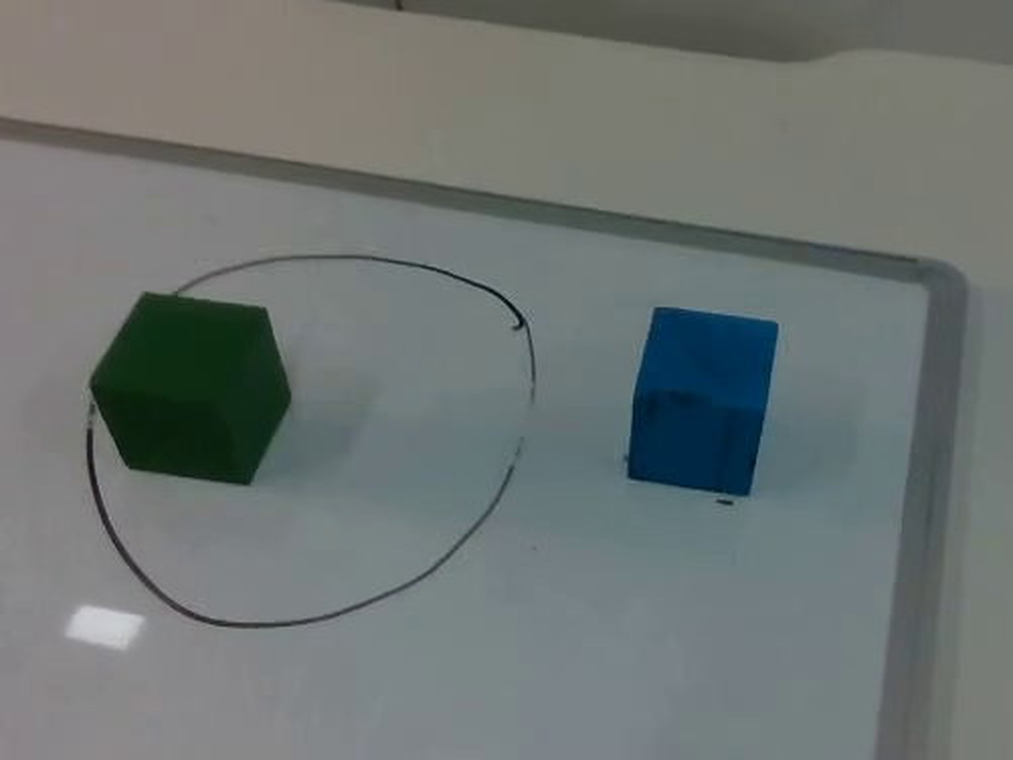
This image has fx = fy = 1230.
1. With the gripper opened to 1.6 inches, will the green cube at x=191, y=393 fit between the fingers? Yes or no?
No
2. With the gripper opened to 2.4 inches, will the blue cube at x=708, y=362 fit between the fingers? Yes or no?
Yes
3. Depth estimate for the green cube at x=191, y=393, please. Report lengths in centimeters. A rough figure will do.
44 centimeters
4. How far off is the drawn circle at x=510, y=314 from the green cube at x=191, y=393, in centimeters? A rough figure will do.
15 centimeters
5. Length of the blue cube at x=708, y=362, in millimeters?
66 millimeters
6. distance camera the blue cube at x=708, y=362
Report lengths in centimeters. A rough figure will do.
45 centimeters
